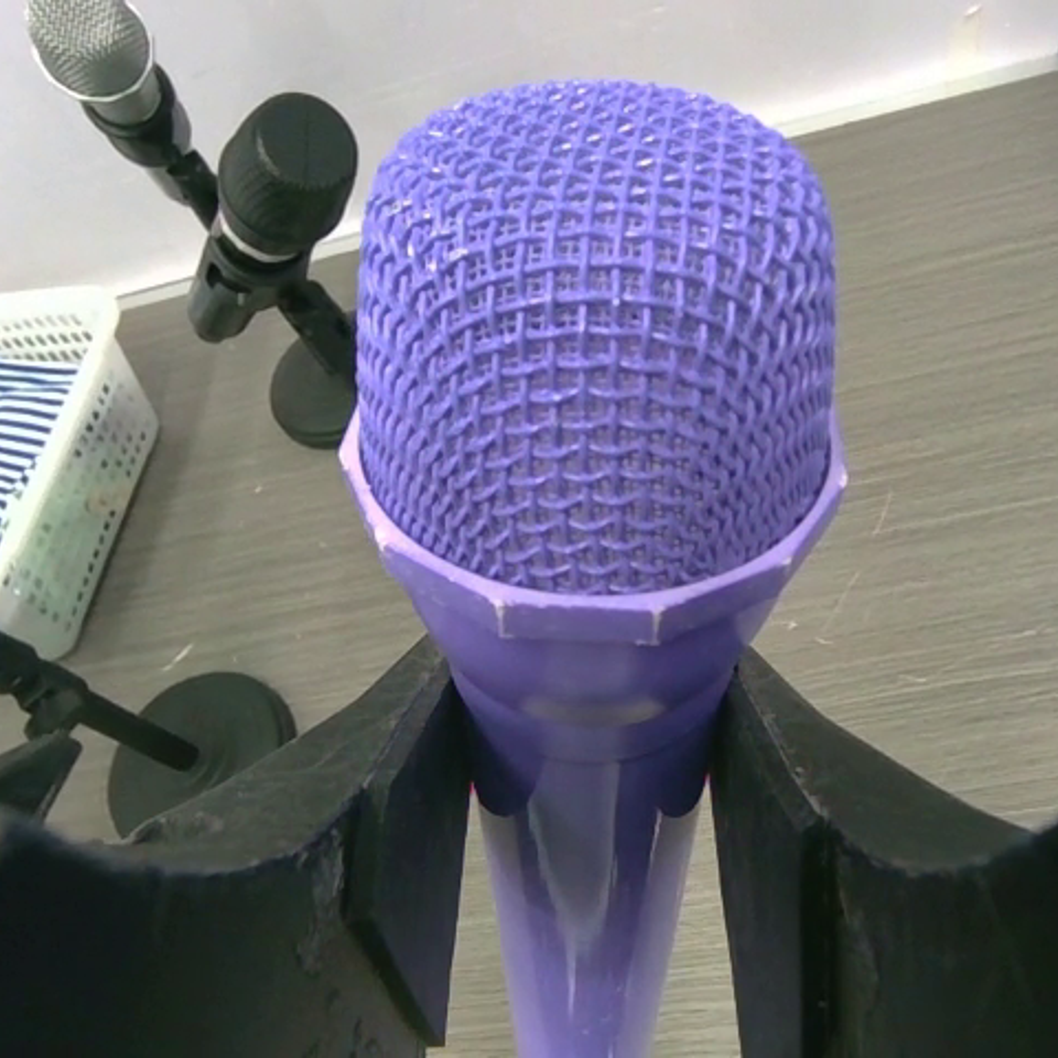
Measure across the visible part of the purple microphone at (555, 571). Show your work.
Physical span ≈ 3.6 cm
Opposite edges: (400, 580), (800, 558)
Apparent span = √((800 - 400)² + (580 - 558)²) = 401 px
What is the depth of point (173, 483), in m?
0.663
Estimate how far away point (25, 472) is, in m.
0.615
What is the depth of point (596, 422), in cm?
7.6
